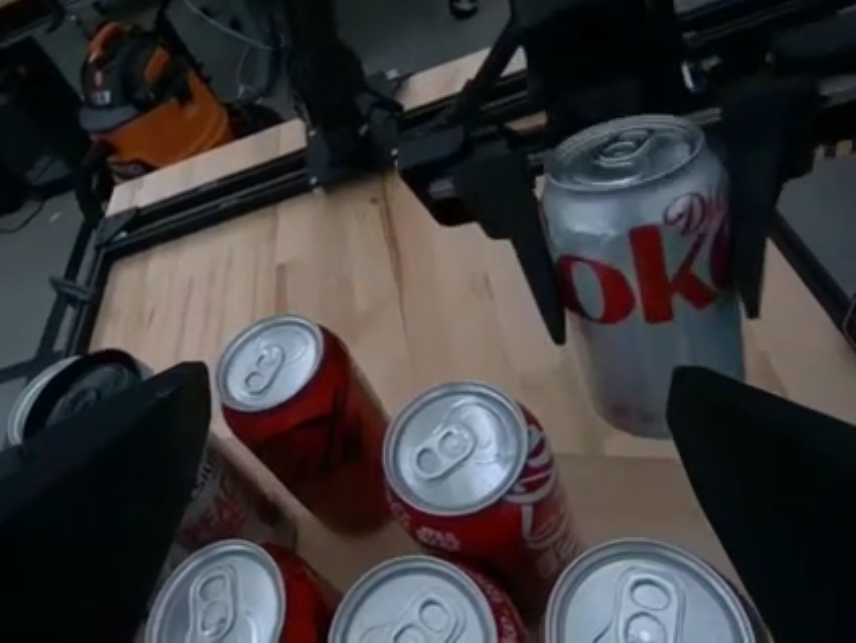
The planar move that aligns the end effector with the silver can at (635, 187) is 71 millimeters right and 12 millimeters up.
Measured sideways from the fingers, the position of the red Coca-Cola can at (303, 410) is 46 millimeters left.
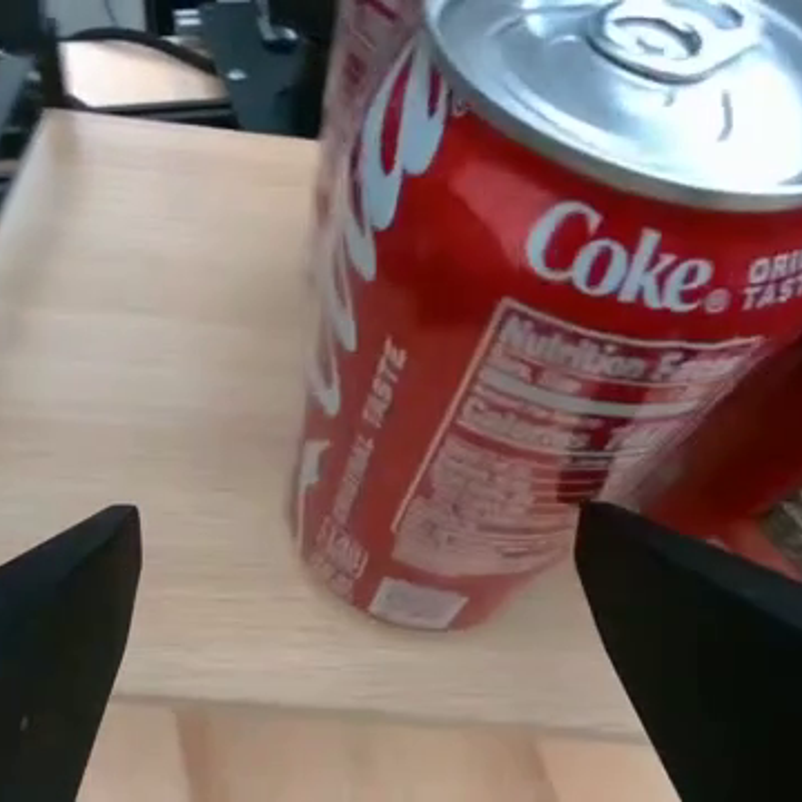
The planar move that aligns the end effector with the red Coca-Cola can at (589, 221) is 21 millimeters right and 47 millimeters up.
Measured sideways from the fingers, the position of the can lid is 36 millimeters right.
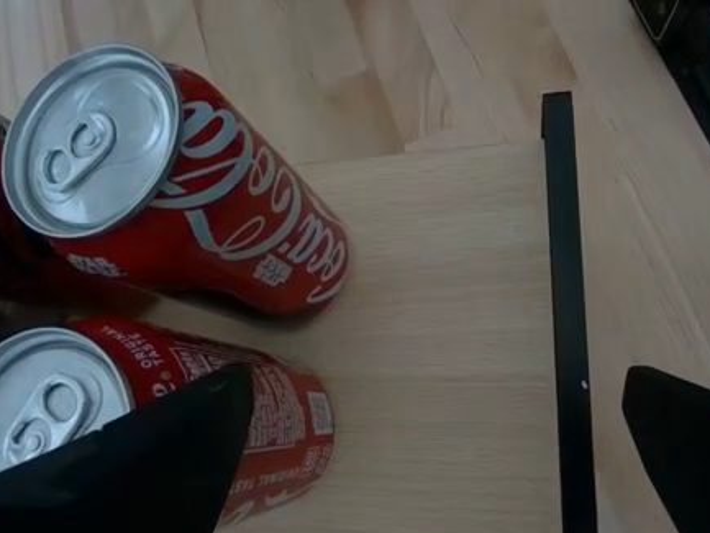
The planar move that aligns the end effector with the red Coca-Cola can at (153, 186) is 68 millimeters left and 38 millimeters up.
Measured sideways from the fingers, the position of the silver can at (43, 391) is 90 millimeters left.
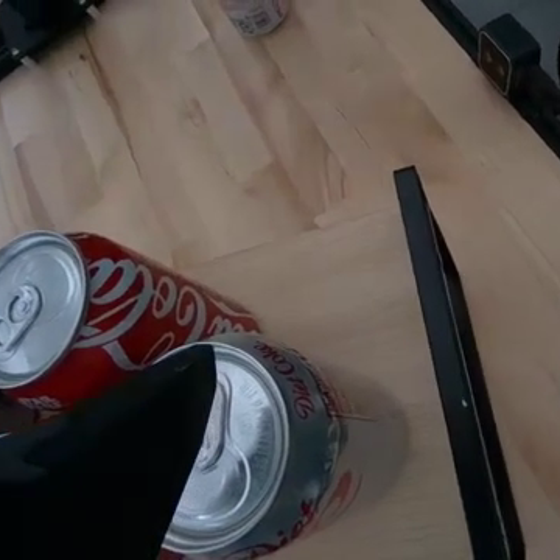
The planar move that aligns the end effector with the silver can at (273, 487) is 29 millimeters left and 34 millimeters down.
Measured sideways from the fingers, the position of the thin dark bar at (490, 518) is 43 millimeters right.
